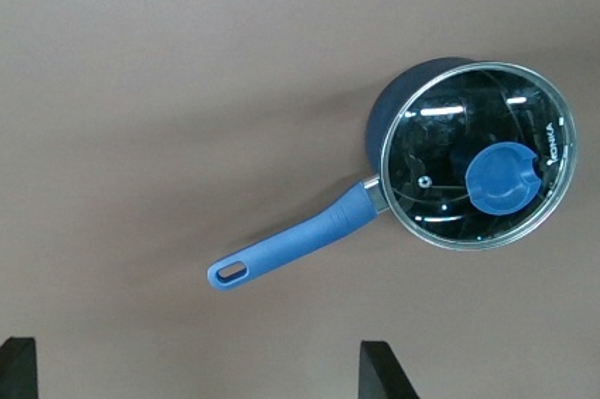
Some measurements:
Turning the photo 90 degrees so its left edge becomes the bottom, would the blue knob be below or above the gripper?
above
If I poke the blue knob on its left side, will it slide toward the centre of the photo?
no
